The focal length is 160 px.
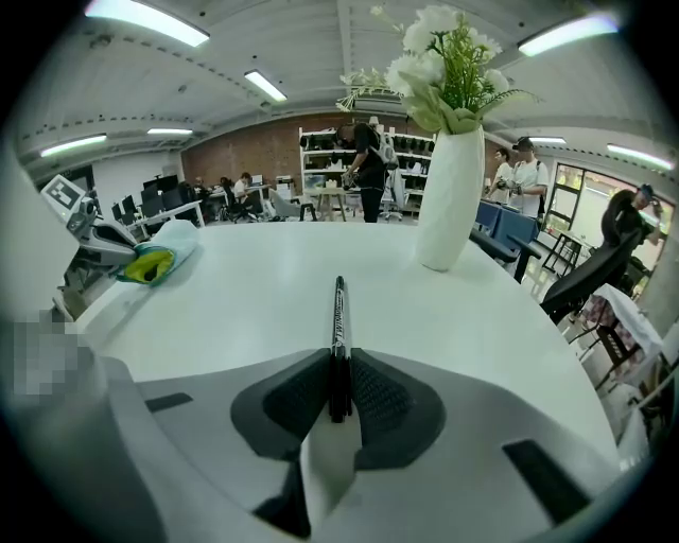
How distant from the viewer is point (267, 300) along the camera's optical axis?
166mm

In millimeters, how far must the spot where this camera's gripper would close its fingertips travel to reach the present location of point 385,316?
65

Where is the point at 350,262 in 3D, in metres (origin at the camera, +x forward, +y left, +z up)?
(0.234, -0.015, 0.012)

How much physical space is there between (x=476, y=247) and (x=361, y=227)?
271 millimetres

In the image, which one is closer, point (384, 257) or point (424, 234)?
point (424, 234)

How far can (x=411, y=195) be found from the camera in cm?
345.3

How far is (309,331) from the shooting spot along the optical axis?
0.439 ft

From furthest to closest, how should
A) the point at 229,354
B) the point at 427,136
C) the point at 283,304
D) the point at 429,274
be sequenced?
the point at 427,136
the point at 429,274
the point at 283,304
the point at 229,354

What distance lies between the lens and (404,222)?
325.2 cm

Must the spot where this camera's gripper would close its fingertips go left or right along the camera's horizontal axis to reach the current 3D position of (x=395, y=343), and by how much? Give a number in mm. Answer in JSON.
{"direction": "right", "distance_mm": 52}

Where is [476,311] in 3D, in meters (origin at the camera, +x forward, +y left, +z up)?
(0.144, -0.152, -0.045)

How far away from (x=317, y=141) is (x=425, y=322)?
411.4 centimetres

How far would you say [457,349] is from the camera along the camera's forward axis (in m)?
0.111

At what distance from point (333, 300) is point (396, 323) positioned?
6.7cm

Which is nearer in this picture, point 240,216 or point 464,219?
point 464,219

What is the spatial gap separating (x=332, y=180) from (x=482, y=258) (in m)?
3.847

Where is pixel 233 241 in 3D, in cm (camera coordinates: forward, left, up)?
(32.2, 24.1, 6.7)

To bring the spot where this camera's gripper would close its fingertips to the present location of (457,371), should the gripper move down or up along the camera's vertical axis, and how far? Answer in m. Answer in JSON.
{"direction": "down", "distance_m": 0.025}

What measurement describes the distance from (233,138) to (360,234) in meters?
5.528

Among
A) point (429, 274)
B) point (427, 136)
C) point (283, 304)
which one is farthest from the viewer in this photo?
point (427, 136)

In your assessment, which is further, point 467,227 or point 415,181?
point 415,181

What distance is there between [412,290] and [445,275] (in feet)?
0.226

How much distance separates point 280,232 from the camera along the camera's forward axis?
1.158 ft

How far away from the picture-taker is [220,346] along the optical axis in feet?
0.375

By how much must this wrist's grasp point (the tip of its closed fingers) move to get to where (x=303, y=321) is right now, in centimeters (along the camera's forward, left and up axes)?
(3.6, 2.7, 0.6)

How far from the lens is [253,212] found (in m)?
3.554

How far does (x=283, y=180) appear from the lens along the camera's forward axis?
3.748 meters
